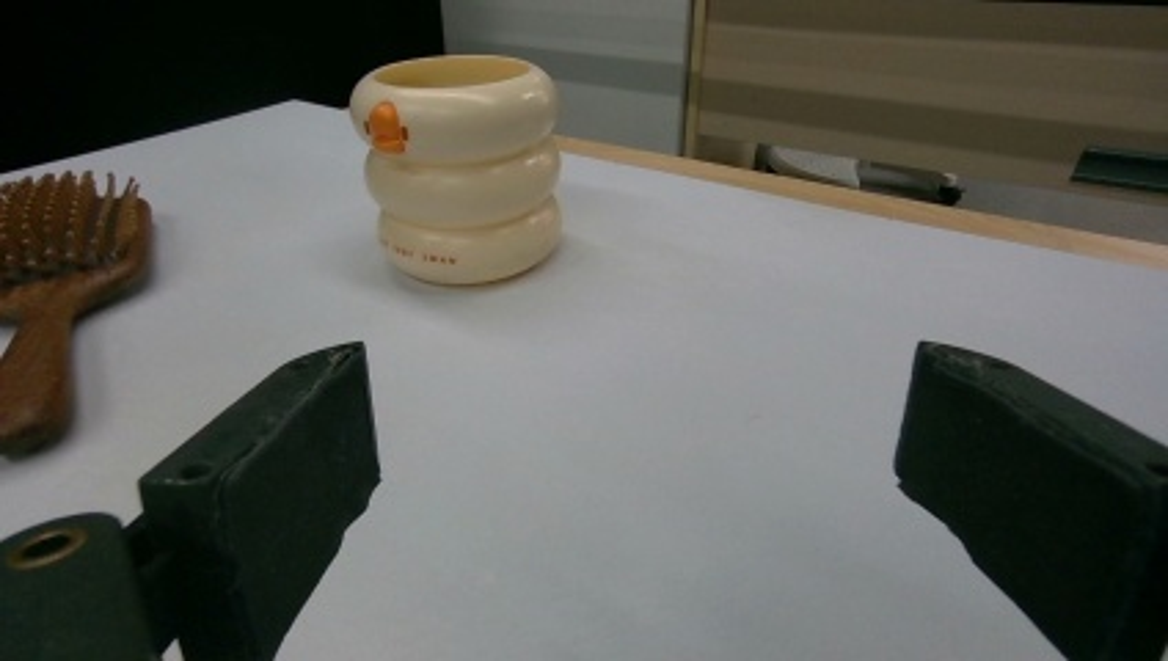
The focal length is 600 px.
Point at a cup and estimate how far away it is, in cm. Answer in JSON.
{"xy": [453, 114], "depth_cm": 26.2}
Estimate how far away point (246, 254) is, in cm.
35.0
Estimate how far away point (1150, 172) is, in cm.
108.2
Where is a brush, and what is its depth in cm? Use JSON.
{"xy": [75, 229], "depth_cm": 31.2}
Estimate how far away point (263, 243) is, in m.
0.364
